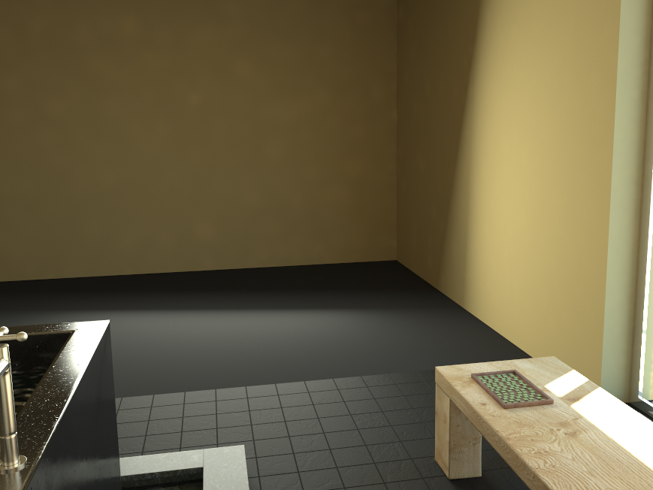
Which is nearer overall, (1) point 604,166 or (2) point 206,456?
(2) point 206,456

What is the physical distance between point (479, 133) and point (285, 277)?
7.62 ft

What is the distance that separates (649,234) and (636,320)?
16.9 inches

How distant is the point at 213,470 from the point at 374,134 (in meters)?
4.40

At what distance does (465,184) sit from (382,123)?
1.86 m

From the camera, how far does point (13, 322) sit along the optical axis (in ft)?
15.7

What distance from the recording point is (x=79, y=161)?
5974 millimetres

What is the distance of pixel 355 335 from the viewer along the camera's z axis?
433cm

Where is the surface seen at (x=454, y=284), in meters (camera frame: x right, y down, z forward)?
(0.98, 0.30, 5.07)

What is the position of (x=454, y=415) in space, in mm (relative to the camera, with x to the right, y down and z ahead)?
(483, 646, 2515)

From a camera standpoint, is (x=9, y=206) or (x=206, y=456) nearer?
(x=206, y=456)

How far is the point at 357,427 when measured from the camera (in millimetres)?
3023

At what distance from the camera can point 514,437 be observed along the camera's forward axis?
2.04 metres

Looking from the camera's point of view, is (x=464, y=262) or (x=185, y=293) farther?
(x=185, y=293)

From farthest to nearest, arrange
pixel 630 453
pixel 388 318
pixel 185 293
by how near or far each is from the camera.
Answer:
pixel 185 293 > pixel 388 318 > pixel 630 453

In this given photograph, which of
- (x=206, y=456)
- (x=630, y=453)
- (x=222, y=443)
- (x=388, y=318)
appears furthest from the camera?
(x=388, y=318)

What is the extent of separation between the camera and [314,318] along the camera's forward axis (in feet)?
15.5

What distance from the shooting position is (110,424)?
207 centimetres

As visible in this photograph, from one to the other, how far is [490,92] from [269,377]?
226cm

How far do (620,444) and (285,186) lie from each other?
4678 mm

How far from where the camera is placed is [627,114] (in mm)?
2949

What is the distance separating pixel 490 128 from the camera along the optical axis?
427 centimetres

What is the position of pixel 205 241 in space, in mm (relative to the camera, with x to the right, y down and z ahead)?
(-1132, -33, 6290)
